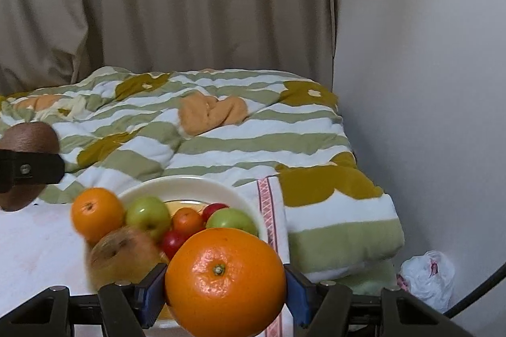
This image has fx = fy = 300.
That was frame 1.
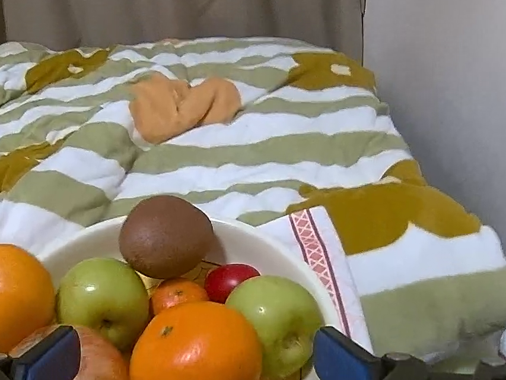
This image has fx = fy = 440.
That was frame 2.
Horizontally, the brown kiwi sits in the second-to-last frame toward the left.
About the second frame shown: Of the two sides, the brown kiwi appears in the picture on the left.
